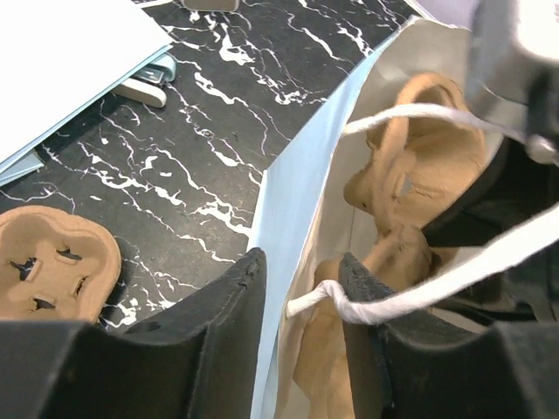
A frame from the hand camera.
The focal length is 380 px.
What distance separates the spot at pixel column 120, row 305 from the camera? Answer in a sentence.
In this image, the depth of the spot at pixel column 120, row 305 is roughly 362 mm.
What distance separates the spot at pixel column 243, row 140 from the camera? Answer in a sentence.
In this image, the depth of the spot at pixel column 243, row 140 is roughly 424 mm.
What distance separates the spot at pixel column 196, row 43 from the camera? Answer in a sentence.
In this image, the depth of the spot at pixel column 196, row 43 is roughly 438 mm.
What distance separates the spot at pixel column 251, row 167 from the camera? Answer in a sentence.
In this image, the depth of the spot at pixel column 251, row 167 is roughly 419 mm.
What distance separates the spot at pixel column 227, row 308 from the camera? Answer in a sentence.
In this image, the depth of the spot at pixel column 227, row 308 is roughly 87 mm.
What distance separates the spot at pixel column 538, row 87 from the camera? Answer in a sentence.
In this image, the depth of the spot at pixel column 538, row 87 is roughly 69 mm.
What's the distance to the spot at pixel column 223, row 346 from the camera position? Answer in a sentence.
The spot at pixel column 223, row 346 sits 73 mm from the camera.
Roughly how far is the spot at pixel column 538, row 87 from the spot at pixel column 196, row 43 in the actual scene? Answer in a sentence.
The distance separating the spot at pixel column 538, row 87 and the spot at pixel column 196, row 43 is roughly 429 mm.
